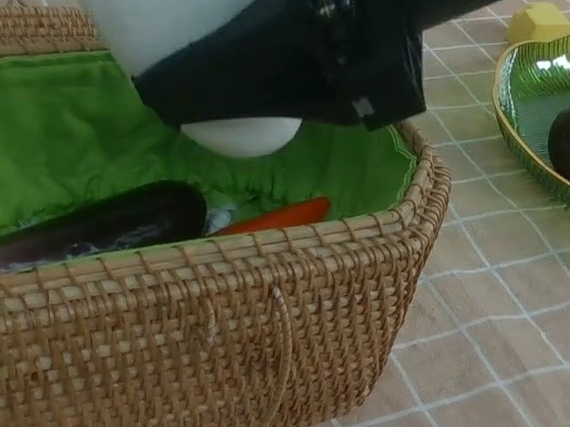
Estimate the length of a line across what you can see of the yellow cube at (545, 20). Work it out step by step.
Real size ≈ 4.8 cm
Edges: (508, 25), (566, 18)
Apparent size = √((566 − 508)² + (25 − 18)²) = 58 px
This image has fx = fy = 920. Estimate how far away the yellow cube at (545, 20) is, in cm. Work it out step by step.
Depth = focal length × real size / apparent size = 920 × 4.8 / 58 = 76.1 cm
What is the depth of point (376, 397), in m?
0.483
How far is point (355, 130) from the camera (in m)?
0.455
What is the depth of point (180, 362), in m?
0.365
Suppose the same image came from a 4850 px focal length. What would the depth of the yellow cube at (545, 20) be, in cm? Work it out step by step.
Depth = focal length × real size / apparent size = 4850 × 4.8 / 58 = 401.4 cm
